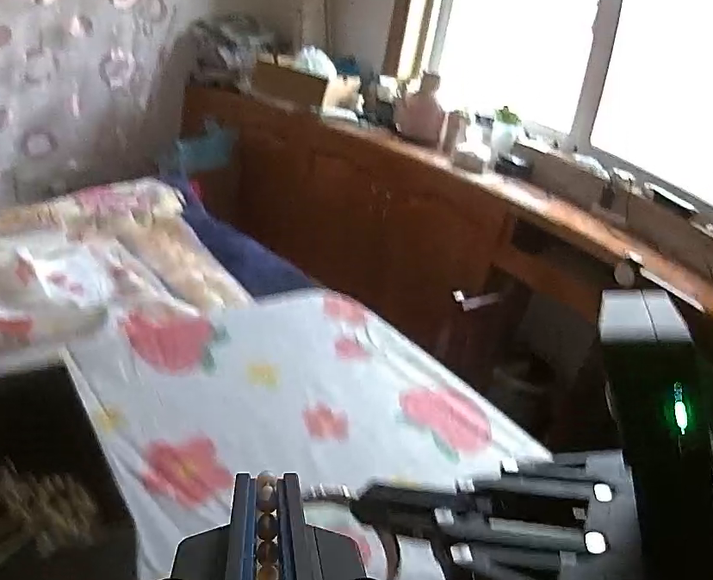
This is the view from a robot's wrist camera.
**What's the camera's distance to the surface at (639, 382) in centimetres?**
About 13.0 cm.

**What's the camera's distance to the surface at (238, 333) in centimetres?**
About 43.9 cm.

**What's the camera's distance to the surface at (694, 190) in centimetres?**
About 141.6 cm.

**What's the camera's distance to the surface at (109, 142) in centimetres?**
About 192.8 cm.

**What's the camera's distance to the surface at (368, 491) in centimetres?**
About 22.8 cm.

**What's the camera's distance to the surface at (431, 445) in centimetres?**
About 37.4 cm.

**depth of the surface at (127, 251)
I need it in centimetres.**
About 109.1 cm.

